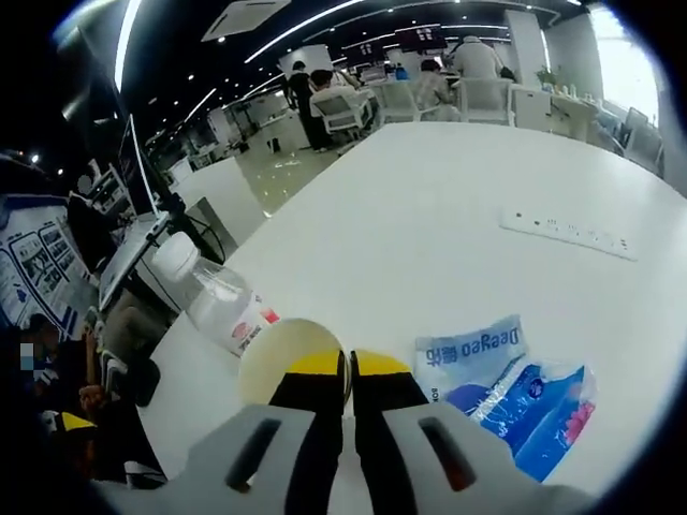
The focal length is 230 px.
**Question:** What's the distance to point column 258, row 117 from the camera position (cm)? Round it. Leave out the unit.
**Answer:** 445

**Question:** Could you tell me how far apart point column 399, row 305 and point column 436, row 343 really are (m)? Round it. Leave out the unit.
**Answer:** 0.07

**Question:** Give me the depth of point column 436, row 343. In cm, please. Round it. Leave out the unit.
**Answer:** 18

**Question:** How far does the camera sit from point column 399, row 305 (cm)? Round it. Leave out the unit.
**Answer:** 24

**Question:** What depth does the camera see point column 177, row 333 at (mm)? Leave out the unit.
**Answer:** 304

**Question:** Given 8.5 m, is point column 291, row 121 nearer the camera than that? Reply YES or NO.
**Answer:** YES.

